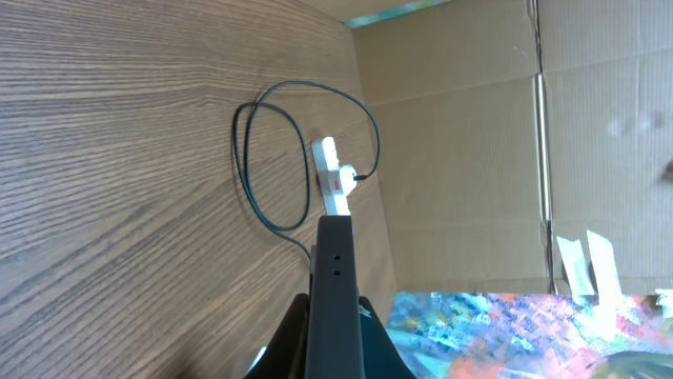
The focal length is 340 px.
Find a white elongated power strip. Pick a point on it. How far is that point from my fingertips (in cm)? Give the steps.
Where the fingertips would meet: pixel (333, 311), depth: about 9.5 cm
White elongated power strip: pixel (334, 175), depth: about 61.4 cm
Forward = object depth - fingertip depth = 61.4 - 9.5 = 51.9 cm
Right of the fingertips: about -0.4 cm
Down from the fingertips: about -6.0 cm
Total distance = sqrt(forward^2 + right^2 + down^2) = sqrt(51.9^2 + (-0.4)^2 + (-6.0)^2) = 52.2 cm
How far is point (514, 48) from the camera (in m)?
0.81
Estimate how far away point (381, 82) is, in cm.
93.8
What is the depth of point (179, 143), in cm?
34.2
